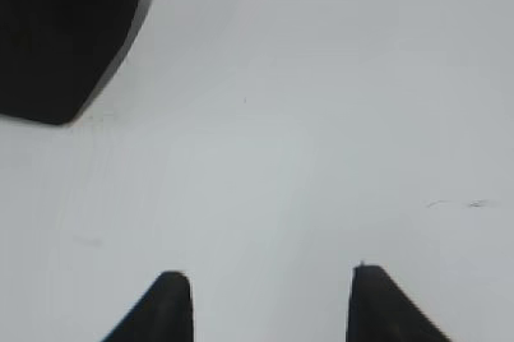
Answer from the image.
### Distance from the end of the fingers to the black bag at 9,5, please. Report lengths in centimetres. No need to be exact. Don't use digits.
Thirty-four centimetres

